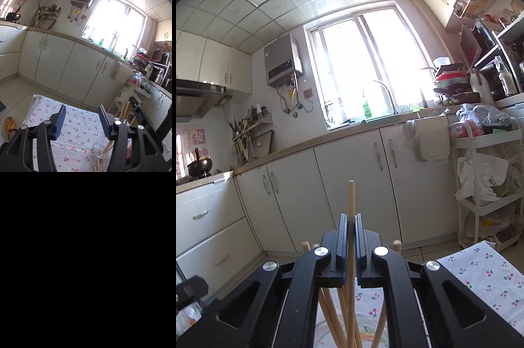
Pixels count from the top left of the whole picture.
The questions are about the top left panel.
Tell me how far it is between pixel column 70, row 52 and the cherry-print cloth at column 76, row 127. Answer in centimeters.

78.7 cm.

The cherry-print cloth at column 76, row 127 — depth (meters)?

0.273 m.

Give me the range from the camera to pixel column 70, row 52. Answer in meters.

0.839 m.

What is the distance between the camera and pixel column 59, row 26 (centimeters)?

113.2 cm.

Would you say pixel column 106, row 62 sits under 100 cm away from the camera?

Yes.

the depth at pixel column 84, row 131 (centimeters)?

26.8 cm.

